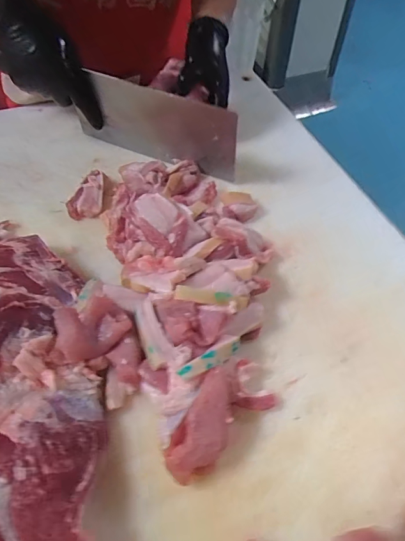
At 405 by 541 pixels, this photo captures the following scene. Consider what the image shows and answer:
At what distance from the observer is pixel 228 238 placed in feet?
1.398

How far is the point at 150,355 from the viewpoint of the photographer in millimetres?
352

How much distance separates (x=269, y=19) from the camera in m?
1.543

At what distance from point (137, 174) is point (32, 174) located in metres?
0.141

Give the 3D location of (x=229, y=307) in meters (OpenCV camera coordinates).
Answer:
(0.024, 0.033, 0.365)

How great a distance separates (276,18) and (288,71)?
238mm

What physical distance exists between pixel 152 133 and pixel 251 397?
0.372m

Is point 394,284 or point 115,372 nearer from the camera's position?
point 115,372

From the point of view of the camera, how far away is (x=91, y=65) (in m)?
0.650

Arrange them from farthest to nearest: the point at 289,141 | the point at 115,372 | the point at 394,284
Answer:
the point at 289,141
the point at 394,284
the point at 115,372

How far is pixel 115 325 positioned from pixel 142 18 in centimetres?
45.3

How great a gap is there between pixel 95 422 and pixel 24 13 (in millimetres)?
504

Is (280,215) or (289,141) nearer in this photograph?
(280,215)

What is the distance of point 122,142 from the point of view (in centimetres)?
58.2

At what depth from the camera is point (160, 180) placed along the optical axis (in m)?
0.502

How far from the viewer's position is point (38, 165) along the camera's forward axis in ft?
1.794

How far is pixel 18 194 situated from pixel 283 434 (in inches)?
15.99

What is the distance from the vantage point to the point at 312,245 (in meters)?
0.483

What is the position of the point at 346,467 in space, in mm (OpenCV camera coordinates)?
(114, 155, 328)

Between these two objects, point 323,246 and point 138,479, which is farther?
point 323,246

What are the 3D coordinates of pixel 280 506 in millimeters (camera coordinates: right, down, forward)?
(58, 177, 311)

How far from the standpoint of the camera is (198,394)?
32.5 cm

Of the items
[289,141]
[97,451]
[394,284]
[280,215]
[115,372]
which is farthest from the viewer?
[289,141]
